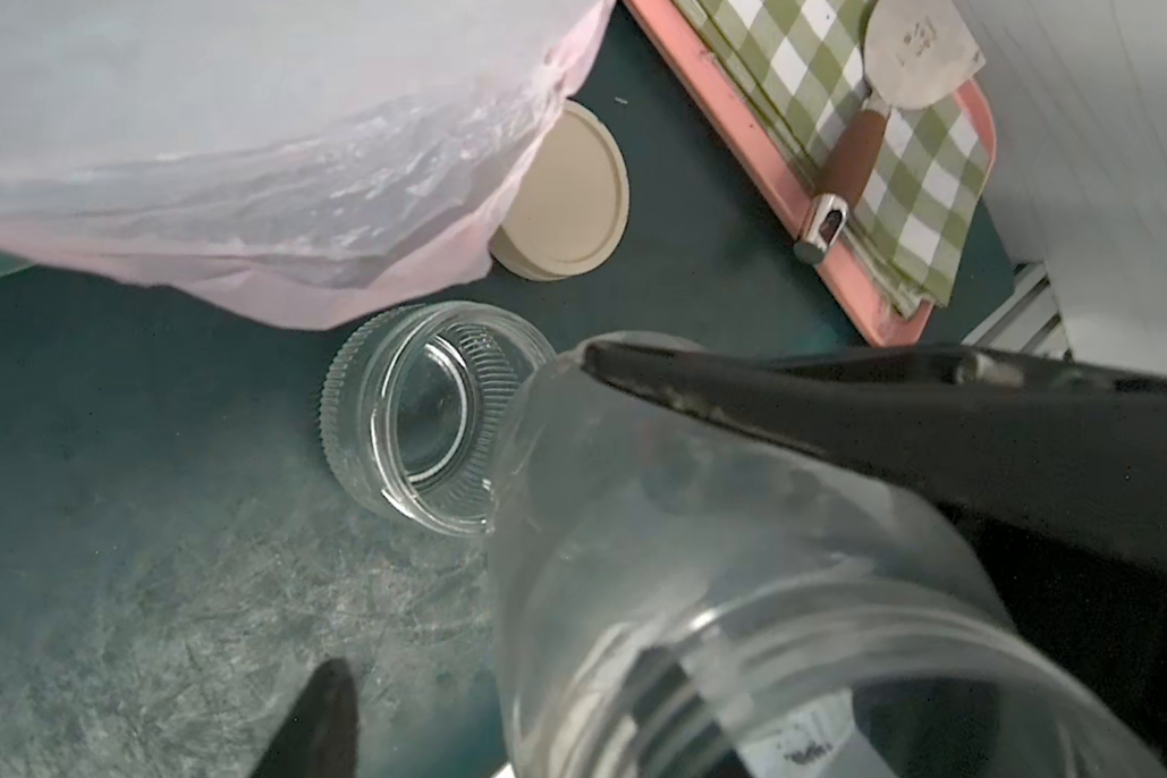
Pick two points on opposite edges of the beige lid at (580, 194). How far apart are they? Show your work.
True size ≈ 8.0 cm
Edges: (535, 281), (612, 134)
Size in the image = √((612 - 535)² + (281 - 134)²) = 166 px
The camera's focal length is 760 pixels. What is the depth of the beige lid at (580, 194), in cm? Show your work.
Distance from the camera = focal length · true size / size in the image = 760 · 8.0 / 166 = 36.6 cm
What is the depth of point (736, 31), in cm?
43.7
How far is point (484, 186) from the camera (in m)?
0.118
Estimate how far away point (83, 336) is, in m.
0.267
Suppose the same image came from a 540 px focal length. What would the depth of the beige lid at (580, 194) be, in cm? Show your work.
Distance from the camera = focal length · true size / size in the image = 540 · 8.0 / 166 = 26.0 cm
